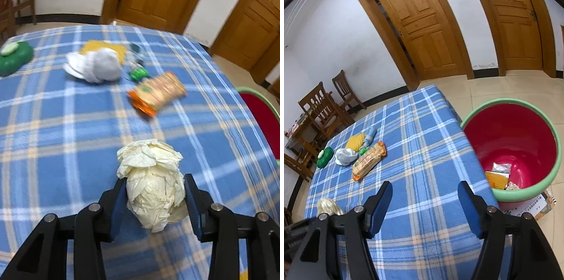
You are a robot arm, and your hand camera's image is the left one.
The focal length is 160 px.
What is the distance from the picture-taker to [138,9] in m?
1.47

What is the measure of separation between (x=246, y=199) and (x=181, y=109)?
164 mm

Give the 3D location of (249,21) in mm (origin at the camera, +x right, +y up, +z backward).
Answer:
(1310, 1499, -1187)

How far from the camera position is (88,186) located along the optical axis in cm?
14.7

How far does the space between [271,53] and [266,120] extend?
80.70 inches

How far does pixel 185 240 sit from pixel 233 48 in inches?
91.68

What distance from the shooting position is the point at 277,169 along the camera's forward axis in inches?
8.21

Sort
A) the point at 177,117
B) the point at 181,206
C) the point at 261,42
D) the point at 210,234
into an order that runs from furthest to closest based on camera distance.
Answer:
the point at 261,42
the point at 177,117
the point at 181,206
the point at 210,234

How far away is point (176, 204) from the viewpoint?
0.323ft

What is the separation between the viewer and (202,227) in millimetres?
63

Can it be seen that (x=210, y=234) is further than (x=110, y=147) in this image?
No

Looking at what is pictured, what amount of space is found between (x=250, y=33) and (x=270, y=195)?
2237 millimetres

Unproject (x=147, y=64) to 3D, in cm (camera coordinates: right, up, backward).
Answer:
(1.2, 13.8, -26.7)

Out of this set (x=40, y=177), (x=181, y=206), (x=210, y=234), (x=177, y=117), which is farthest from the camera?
(x=177, y=117)

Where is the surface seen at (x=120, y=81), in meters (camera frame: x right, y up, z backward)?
(-0.030, 0.089, -0.229)

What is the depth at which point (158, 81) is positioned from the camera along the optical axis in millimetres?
214

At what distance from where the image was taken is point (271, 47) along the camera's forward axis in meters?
1.33

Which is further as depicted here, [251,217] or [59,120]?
[59,120]

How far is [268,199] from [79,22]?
7.291ft

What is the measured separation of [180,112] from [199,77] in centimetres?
12.2

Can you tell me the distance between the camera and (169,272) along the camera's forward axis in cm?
11.5

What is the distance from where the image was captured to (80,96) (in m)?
0.20
